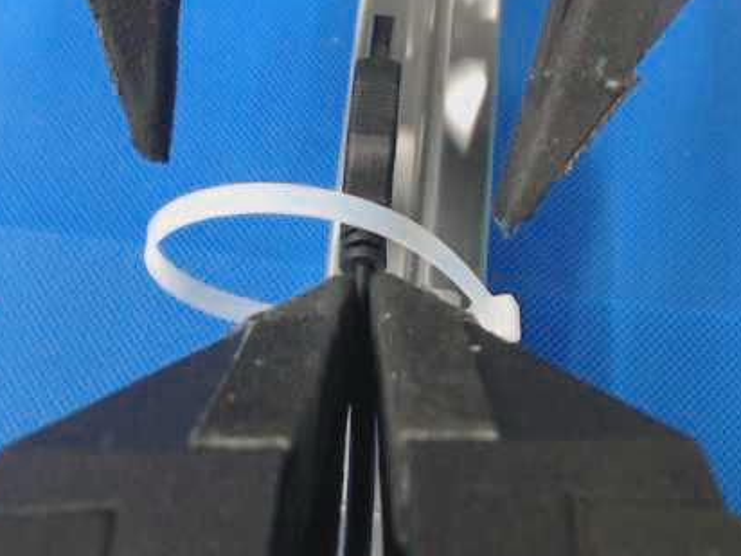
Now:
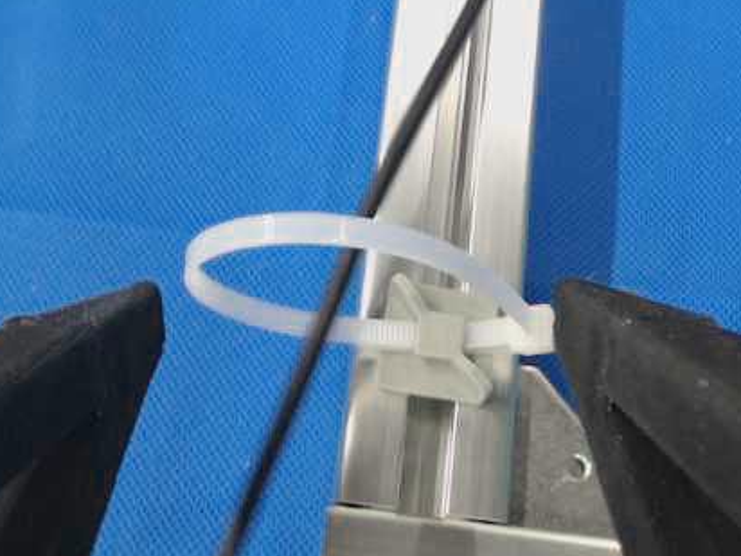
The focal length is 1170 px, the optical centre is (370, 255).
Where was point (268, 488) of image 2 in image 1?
hidden
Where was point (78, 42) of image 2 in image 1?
[45, 62]
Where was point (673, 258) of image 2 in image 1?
[641, 265]
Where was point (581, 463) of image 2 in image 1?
hidden
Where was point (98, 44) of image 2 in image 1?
[65, 63]
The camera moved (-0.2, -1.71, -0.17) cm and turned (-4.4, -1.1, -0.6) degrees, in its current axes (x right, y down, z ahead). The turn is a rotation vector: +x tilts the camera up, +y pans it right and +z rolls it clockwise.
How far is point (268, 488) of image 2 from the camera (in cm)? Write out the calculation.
Match in image 1: hidden, so can't triangulate
Depth by eye ≈ 23.0 cm
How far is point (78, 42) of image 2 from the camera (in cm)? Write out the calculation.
Match in image 1: (45, 62)
Lens distortion: small
Corrected for the turn = (45, 62) rotated by (4.4, 1.1, 0.6) degrees = (67, -34)
Parallax in y = -34 - 42 = -76 px
Pixels from centre = -34 - 255 = -289 px
Depth = (focal length * move down - pixels from centre * move ahead) / parallax = (1170 * (-1.71) - (-289) * (-0.17)) / (-76) = (-2000.7 - 49.13) / (-76) = -2049.83 / (-76) = 27.0 cm
